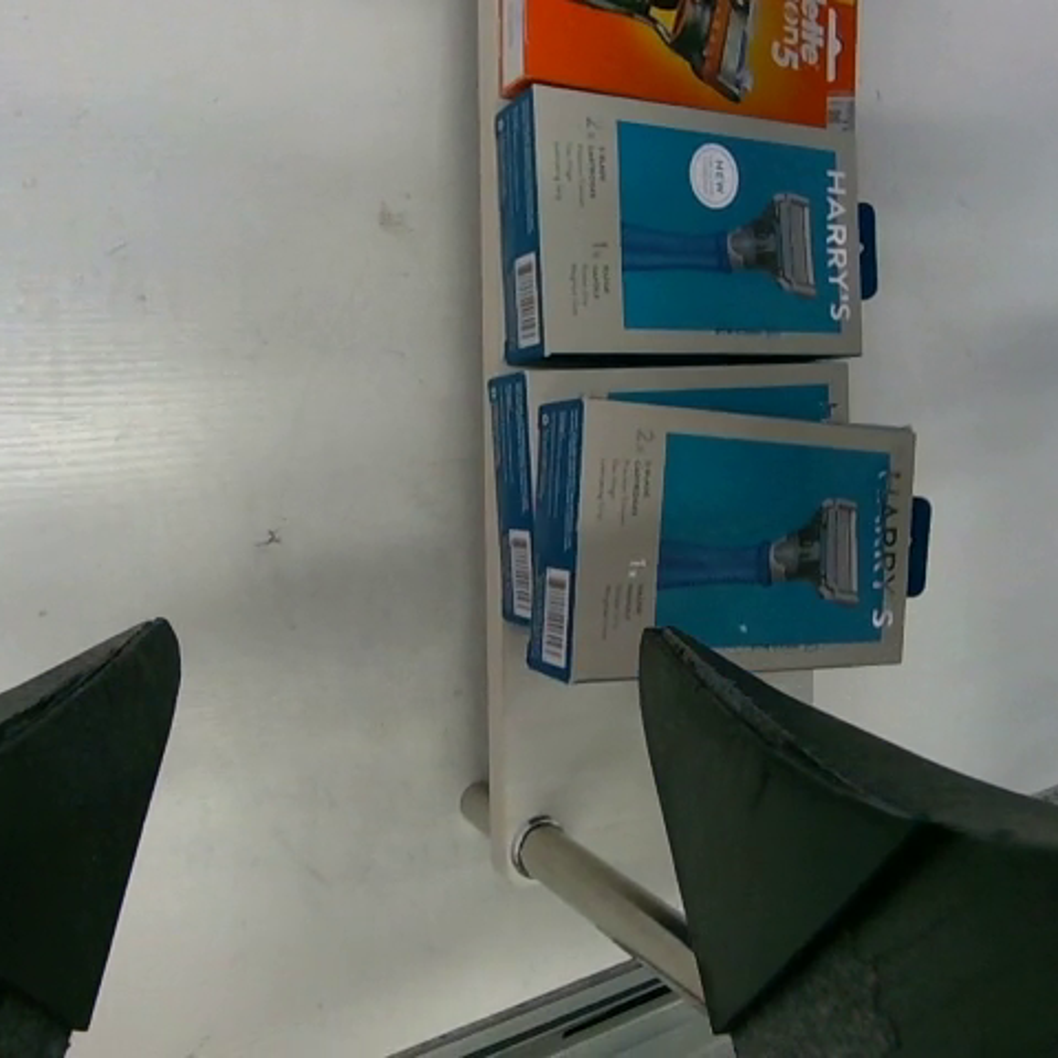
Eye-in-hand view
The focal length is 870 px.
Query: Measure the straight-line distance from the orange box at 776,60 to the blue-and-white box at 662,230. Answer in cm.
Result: 12.2 cm
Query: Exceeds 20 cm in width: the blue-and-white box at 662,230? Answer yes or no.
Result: no
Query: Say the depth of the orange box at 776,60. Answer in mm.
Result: 420 mm
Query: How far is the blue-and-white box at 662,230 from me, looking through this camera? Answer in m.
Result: 0.385 m
